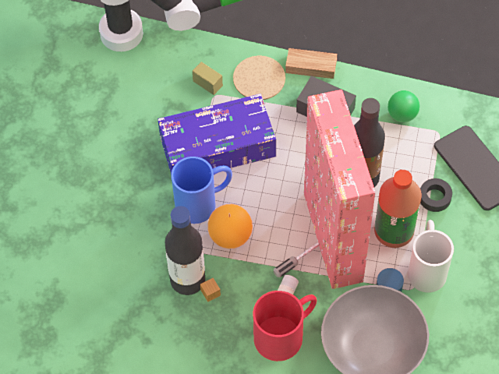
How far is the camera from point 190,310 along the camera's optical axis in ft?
7.724

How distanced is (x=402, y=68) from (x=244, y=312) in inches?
57.89

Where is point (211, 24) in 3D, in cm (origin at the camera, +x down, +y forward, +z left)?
(-43.0, 374.2, 10.0)

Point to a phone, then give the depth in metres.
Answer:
[472, 165], 2.472 metres

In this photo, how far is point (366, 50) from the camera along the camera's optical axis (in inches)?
145.48

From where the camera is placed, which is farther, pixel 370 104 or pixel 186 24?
pixel 186 24

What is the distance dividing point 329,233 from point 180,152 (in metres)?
0.326

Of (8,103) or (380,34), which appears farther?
(380,34)

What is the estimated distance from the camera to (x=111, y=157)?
250.0 cm

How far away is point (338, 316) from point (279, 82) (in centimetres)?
48.3

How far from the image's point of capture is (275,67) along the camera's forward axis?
8.481 feet

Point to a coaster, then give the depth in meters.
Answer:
(259,77), 2.575 meters

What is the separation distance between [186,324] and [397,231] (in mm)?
382

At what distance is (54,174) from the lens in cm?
248.6

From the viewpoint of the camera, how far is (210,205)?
7.879ft

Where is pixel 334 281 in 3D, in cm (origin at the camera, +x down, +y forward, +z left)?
(15.7, 234.3, -14.1)

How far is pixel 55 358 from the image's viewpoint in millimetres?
2316

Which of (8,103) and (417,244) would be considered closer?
(417,244)

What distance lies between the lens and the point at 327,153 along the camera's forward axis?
213.5 centimetres
